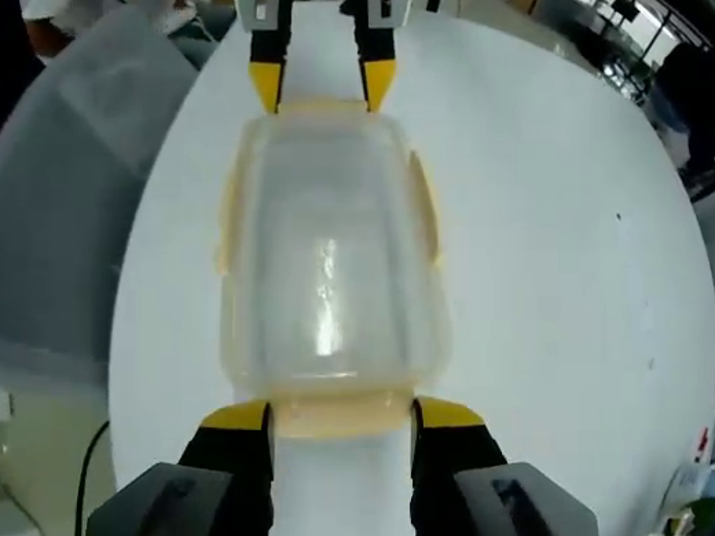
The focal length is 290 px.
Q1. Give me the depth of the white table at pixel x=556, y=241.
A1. 25.7 cm

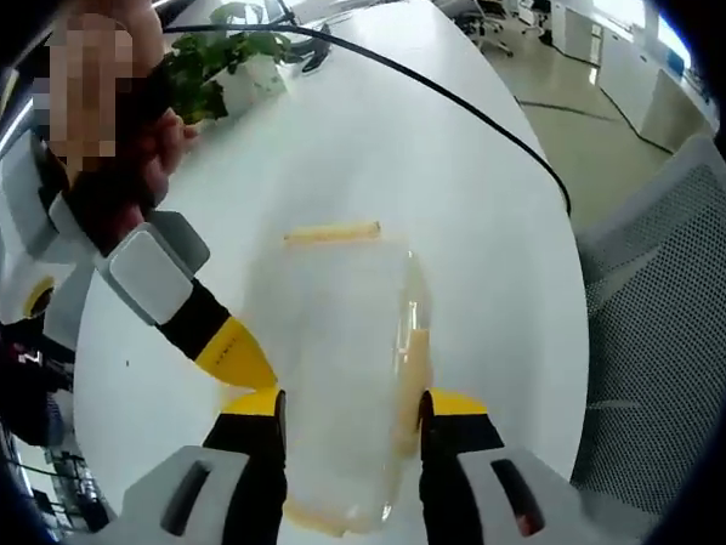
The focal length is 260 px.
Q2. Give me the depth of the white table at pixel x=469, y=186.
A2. 22.7 cm

